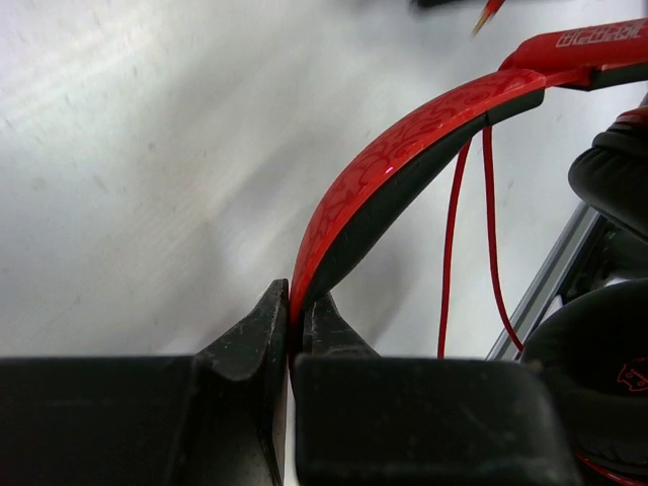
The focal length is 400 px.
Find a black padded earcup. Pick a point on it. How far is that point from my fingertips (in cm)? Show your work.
Where the fingertips would meet: at (302, 291), depth ≈ 14.9 cm
Black padded earcup: at (583, 346), depth ≈ 15.7 cm
Ahead = object depth - fingertip depth = 15.7 - 14.9 = 0.8 cm
Right of the fingertips ≈ 11.2 cm
Down from the fingertips ≈ 2.3 cm
Distance = √(ahead² + right² + down²) = √(0.8² + 11.2² + 2.3²) = 11.5 cm
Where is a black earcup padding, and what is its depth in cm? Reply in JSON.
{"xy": [609, 176], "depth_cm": 11.6}
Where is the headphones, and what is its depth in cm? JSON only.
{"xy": [601, 56], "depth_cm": 9.1}
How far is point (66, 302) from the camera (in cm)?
14.8
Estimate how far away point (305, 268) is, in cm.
10.9
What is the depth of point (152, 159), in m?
0.160
